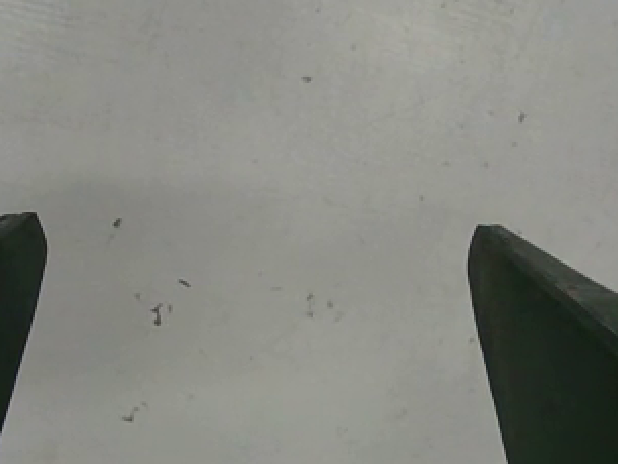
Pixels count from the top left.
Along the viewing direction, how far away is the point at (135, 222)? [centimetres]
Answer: Roughly 30.8 cm.
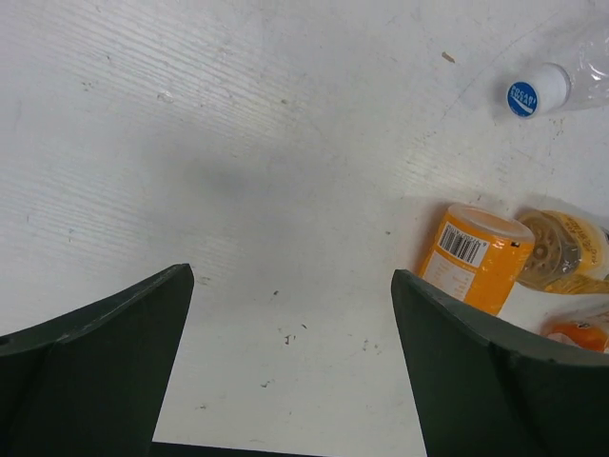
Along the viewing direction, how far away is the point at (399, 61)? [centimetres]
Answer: Roughly 25.2 cm.
